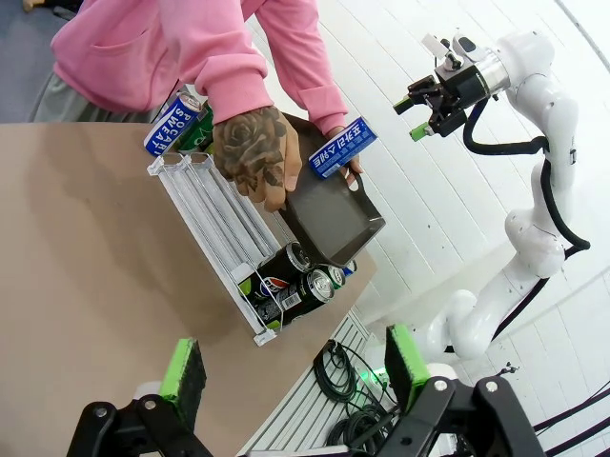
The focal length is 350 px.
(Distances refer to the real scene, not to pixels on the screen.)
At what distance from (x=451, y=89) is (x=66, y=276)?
0.648m

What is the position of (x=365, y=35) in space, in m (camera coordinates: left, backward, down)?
(-0.386, -1.928, -1.251)

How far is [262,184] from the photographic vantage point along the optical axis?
0.408 metres

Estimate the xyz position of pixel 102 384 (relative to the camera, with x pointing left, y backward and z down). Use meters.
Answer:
(0.238, -0.330, 0.178)

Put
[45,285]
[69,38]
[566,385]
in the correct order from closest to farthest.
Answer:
1. [45,285]
2. [69,38]
3. [566,385]

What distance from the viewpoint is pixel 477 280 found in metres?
1.922

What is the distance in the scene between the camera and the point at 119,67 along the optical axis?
0.571 meters

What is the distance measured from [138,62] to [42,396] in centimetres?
61.7

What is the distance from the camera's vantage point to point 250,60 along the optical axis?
1.275 feet

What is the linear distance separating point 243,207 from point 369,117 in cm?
154.2

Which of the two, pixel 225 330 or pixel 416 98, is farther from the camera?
pixel 416 98

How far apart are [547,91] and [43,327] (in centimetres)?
81.1

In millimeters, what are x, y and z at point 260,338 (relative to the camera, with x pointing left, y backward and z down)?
(75, -564, 179)

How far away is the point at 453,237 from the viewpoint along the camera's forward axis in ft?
6.391

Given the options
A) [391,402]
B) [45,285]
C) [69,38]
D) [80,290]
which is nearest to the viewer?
[45,285]

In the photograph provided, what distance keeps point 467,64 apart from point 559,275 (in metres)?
1.831

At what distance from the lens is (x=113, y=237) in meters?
0.456

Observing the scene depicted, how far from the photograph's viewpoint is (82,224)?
42.1cm

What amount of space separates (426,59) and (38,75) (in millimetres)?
2338

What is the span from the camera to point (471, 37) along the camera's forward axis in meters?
1.683

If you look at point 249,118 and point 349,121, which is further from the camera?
point 349,121

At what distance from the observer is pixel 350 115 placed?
6.824 ft

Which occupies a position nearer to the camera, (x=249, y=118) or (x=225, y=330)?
(x=249, y=118)
